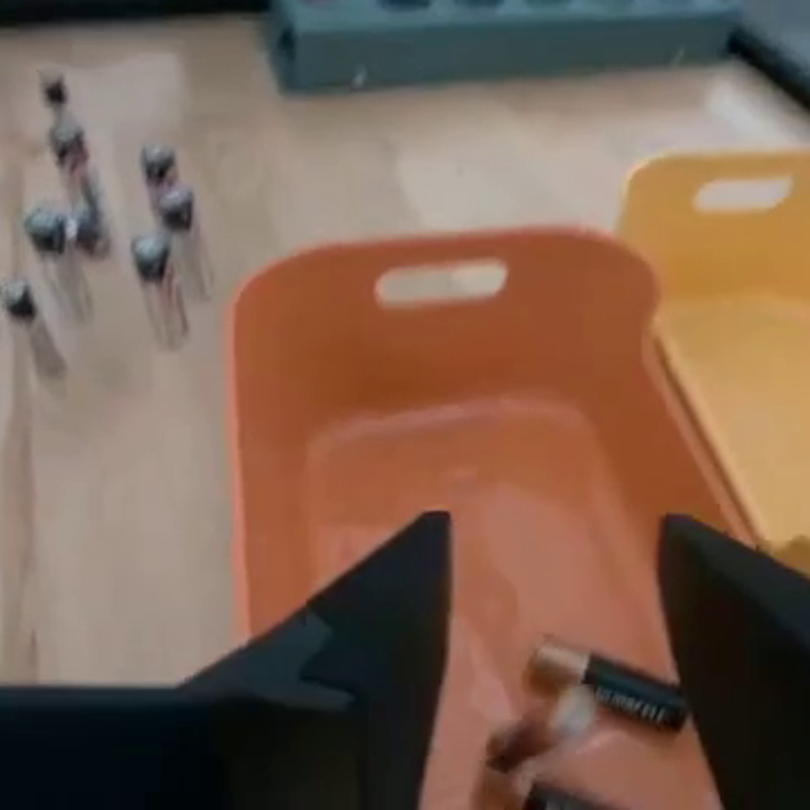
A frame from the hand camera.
If this image were projected onto a thin screen and watched from behind the screen, would the grey power strip appear to the left or right of the silver-and-black battery seen at (149, 246)?

left

Put a dot at the midpoint of the silver-and-black battery seen at (149, 246) and the grey power strip: is the grey power strip to the dot's right or left?

right

If they were exactly equal in size, which would fill less of the frame: the silver-and-black battery seen at (149, 246) or the grey power strip?

the grey power strip

Which is nearer to bumping into the top border of the picture: the silver-and-black battery seen at (149, 246) or the grey power strip?

the grey power strip

Flicking between left and right images of a stereo camera here, which would appear to jump more: the grey power strip or the silver-and-black battery seen at (149, 246)?

the silver-and-black battery

